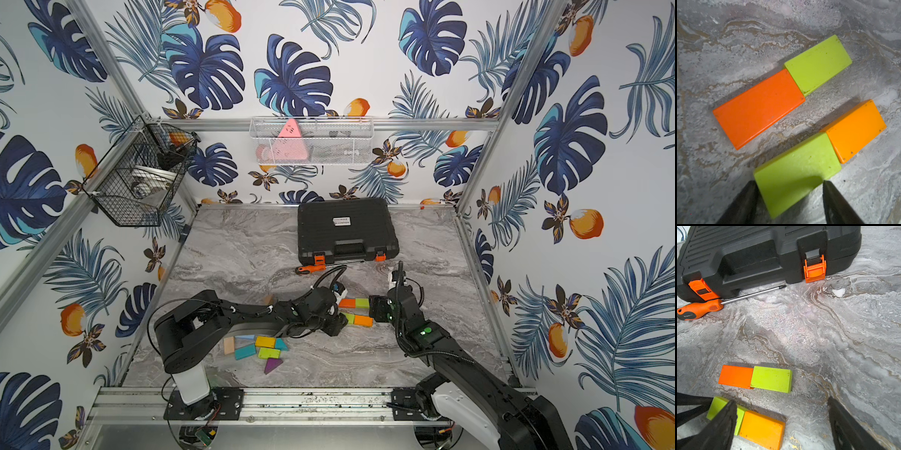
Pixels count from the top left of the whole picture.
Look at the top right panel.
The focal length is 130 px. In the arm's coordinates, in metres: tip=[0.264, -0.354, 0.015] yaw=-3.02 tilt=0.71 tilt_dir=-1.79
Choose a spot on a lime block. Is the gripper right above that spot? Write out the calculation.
Lime block: pixel (796, 165)
Going straight down, the gripper lands at: (791, 188)
Gap right in the image ≈ 0.000 m
Gap up in the image ≈ 0.016 m
Image right, in the arm's axes = (cos(yaw), sin(yaw)) = (cos(-3.02), sin(-3.02)) = (-0.993, -0.121)
Image up, in the arm's axes = (-sin(yaw), cos(yaw)) = (0.121, -0.993)
Move = gap right × image right + gap up × image up = 0.000 × (-0.993, -0.121) + 0.016 × (0.121, -0.993) = (0.002, -0.016) m
New position = tip + move = (0.264, -0.354) + (0.002, -0.016) = (0.266, -0.370) m
Distance to move = √(0.002² + (-0.016)²) = 0.016 m
Lined up (within 0.02 m)? 0.016 < 0.02, so yes
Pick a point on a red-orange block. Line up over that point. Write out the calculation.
Red-orange block: pixel (759, 108)
Going straight down, the gripper lands at: (791, 188)
Gap right in the image ≈ -0.024 m
Gap up in the image ≈ 0.052 m
Image right, in the arm's axes = (cos(yaw), sin(yaw)) = (cos(-3.02), sin(-3.02)) = (-0.993, -0.121)
Image up, in the arm's axes = (-sin(yaw), cos(yaw)) = (0.121, -0.993)
Move = gap right × image right + gap up × image up = -0.024 × (-0.993, -0.121) + 0.052 × (0.121, -0.993) = (0.030, -0.049) m
New position = tip + move = (0.264, -0.354) + (0.030, -0.049) = (0.294, -0.403) m
Distance to move = √(0.030² + (-0.049)²) = 0.057 m
Already lined up (within 0.02 m)? 0.057 ≥ 0.02, so no
